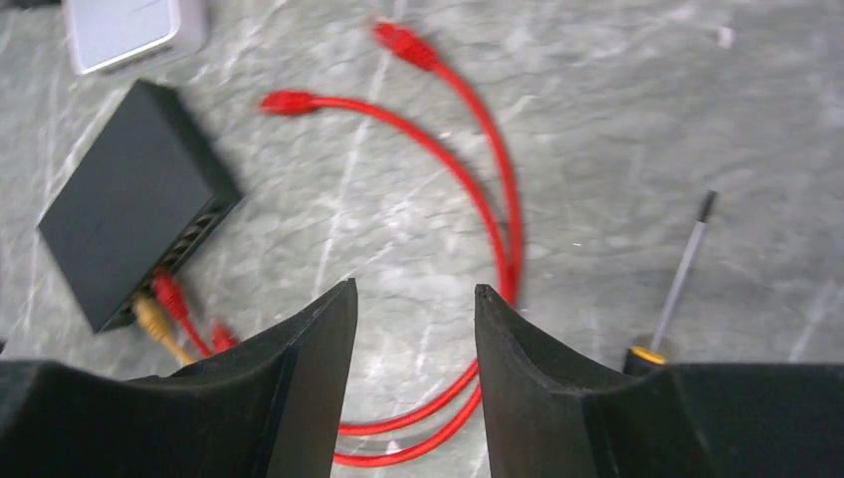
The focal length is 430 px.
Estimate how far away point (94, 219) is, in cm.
30.0
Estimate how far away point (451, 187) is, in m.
0.229
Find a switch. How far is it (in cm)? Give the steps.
Location: (129, 204)
Edges: (79, 163), (187, 258)
Size in pixels = √((187 − 79)² + (258 − 163)²) = 144 px
Real size ≈ 10.4 cm
Depth = focal length × real size ÷ size in pixels = 430 × 10.4 ÷ 144 = 31.1 cm
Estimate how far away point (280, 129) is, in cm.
26.7
